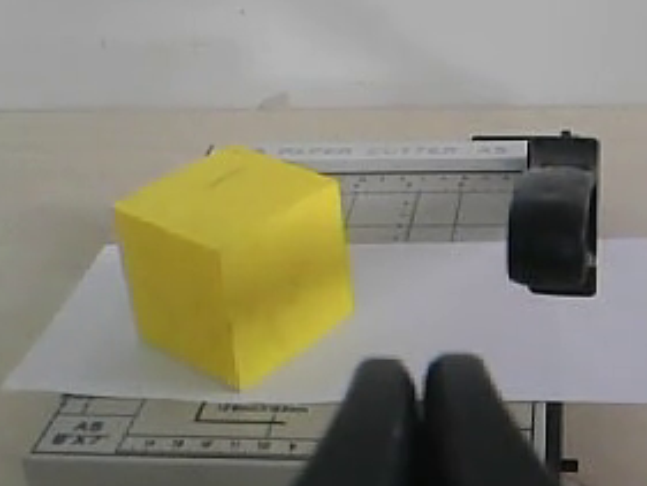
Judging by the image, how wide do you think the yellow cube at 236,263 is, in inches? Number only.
3.3
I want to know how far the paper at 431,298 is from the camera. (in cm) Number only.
45.7
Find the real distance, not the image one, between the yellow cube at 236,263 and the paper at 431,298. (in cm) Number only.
9.6
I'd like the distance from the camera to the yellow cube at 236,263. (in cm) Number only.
39.3
